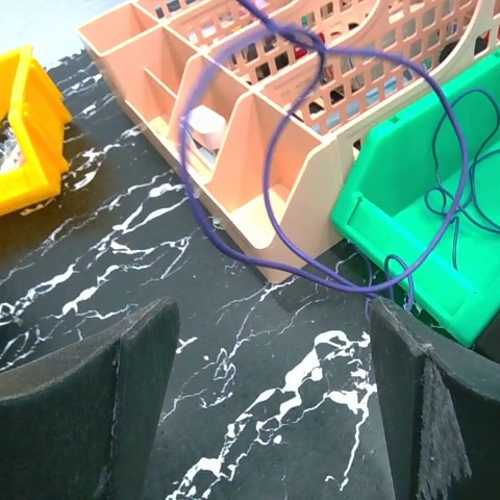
Relative to the gripper, the peach organizer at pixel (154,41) is on the left.
The forward offset of the peach organizer from the gripper's fingertips along the approach axis is 0.325 m.
